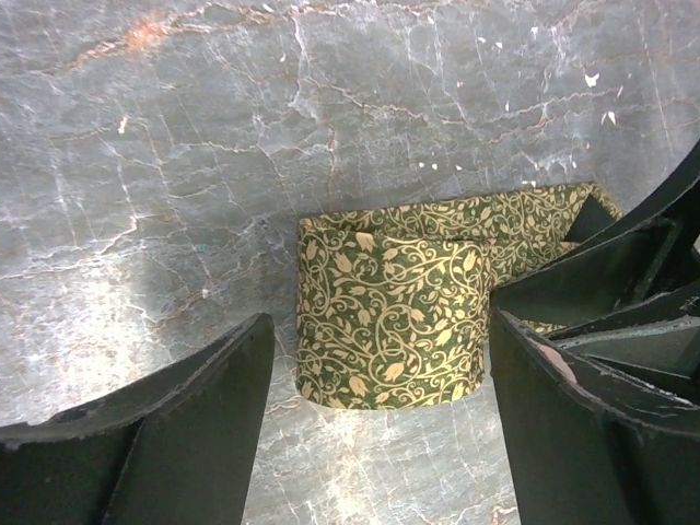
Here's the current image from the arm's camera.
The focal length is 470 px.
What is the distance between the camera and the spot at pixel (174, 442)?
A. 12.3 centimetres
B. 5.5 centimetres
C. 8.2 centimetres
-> C
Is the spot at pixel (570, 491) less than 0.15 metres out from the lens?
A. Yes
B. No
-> A
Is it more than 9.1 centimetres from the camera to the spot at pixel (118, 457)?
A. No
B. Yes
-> A
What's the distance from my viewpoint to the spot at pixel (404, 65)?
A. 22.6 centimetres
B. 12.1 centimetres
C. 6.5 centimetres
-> A
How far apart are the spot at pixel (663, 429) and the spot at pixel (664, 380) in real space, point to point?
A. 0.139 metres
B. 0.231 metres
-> A
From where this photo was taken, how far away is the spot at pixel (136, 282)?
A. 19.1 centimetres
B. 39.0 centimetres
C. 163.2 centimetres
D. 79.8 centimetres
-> A
